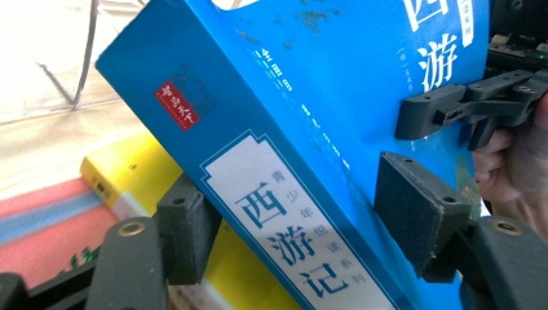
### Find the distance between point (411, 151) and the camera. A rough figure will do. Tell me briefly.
Estimated at 168 mm.

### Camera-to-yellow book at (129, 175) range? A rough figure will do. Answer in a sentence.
Its depth is about 120 mm.

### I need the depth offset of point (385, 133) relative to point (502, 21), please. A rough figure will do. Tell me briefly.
About -32 mm.

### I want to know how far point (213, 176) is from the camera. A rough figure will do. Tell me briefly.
Somewhere near 75 mm.

